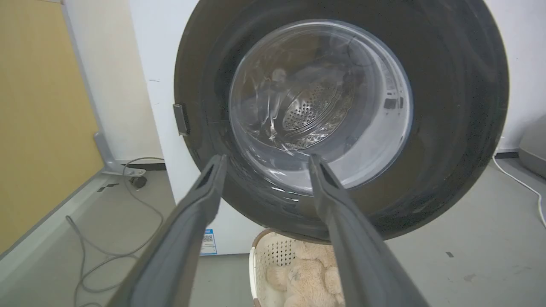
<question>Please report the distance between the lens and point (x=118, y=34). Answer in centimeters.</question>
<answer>81.9 cm</answer>
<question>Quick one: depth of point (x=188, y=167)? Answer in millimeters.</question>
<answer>479 mm</answer>
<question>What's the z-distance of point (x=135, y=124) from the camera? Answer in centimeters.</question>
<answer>99.5 cm</answer>
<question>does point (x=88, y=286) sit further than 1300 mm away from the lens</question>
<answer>no</answer>
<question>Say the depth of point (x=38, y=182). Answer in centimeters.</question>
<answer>68.3 cm</answer>
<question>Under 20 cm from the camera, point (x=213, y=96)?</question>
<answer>no</answer>
